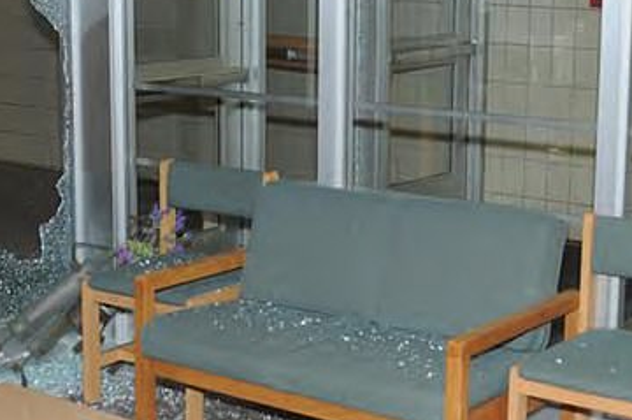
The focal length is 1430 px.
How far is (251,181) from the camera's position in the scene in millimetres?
5057

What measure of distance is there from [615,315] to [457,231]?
0.55 meters

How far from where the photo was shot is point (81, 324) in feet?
16.9

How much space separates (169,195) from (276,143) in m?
0.44

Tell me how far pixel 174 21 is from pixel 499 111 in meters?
1.40

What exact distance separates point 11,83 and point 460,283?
214 centimetres

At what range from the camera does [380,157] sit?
4.97 meters

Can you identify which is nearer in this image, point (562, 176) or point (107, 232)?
point (562, 176)

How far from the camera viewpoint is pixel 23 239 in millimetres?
5528

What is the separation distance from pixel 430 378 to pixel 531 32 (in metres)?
1.45

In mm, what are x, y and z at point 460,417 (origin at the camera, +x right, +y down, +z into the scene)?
(381, 545, 3788)

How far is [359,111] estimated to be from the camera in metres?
4.96

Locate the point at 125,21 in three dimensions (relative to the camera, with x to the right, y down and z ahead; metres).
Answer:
(-0.74, -0.73, 5.50)

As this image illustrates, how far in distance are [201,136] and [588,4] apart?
167 cm

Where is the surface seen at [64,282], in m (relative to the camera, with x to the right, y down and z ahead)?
(-0.94, 0.27, 5.31)

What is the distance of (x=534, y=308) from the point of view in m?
4.12

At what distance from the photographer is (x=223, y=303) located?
4.71 metres

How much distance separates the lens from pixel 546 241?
4.24 m

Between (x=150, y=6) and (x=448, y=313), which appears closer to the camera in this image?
(x=448, y=313)

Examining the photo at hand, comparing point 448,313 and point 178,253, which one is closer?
point 448,313

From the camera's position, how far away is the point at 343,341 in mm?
4242
